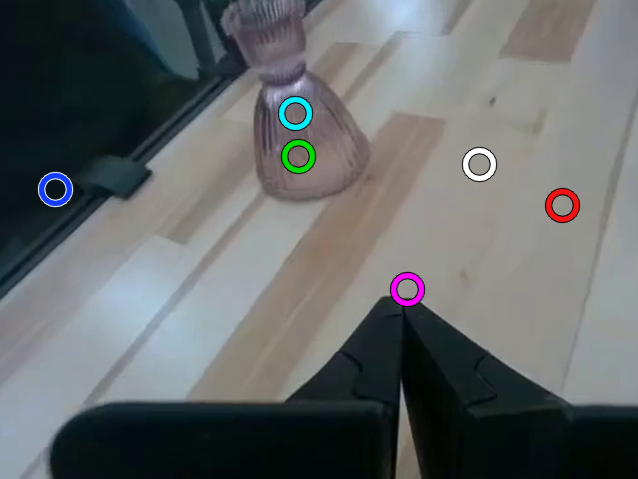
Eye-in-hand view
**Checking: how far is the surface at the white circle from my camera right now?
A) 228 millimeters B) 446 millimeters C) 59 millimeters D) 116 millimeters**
A)

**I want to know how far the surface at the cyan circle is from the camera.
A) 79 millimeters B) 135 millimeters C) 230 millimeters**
C)

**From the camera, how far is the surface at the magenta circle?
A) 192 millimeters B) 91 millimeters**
A)

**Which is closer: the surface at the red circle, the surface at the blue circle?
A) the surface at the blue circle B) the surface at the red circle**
B)

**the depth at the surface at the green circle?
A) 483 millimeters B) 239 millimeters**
B)

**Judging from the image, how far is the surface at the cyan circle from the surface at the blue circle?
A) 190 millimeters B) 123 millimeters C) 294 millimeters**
A)

